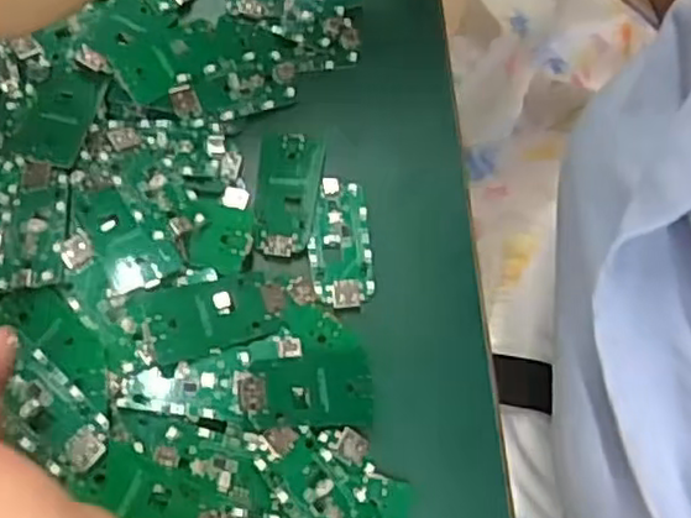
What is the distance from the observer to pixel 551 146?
444 mm

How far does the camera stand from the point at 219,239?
14.48 inches

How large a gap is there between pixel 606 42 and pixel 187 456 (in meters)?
0.418

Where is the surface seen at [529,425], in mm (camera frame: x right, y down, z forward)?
(86, 78, 391)

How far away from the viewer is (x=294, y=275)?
15.15 inches

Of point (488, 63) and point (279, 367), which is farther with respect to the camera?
point (488, 63)

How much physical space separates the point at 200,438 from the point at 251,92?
17.2 centimetres

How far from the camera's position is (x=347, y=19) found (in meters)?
0.420

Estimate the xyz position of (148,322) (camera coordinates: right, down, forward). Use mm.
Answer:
(-86, 27, 343)

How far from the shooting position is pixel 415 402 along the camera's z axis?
1.239 ft

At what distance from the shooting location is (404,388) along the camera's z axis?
377 millimetres

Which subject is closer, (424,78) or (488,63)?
(424,78)

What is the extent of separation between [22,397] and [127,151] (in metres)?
0.124

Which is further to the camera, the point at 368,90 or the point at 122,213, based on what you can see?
the point at 368,90

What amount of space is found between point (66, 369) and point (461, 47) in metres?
0.390

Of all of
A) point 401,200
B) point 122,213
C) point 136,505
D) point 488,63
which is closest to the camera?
point 136,505

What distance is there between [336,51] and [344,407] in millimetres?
184

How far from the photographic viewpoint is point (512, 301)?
0.395m

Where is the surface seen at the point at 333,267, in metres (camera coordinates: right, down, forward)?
(-0.006, 0.004, 0.386)

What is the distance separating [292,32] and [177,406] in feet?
0.655

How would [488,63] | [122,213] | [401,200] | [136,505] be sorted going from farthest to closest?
[488,63] → [401,200] → [122,213] → [136,505]

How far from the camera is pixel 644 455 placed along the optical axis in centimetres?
23.5

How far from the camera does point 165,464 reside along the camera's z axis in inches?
13.10
